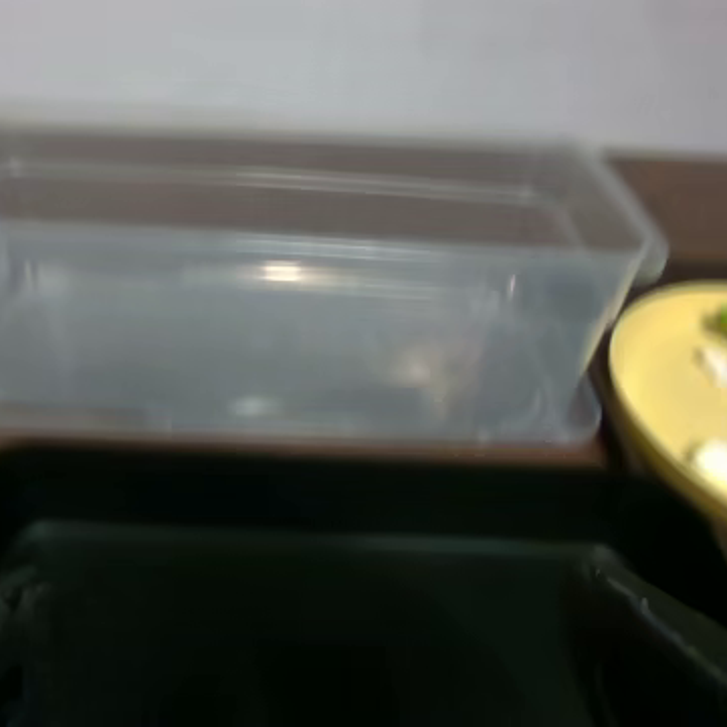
Panning which way, left or right, would be sensible if you want the yellow plate seen at (x=685, y=410) centred in the shot?
Answer: right
Which way does the yellow plate seen at (x=685, y=410) travel if it's shoved outward, away from the photo's middle, right or left?
Answer: right
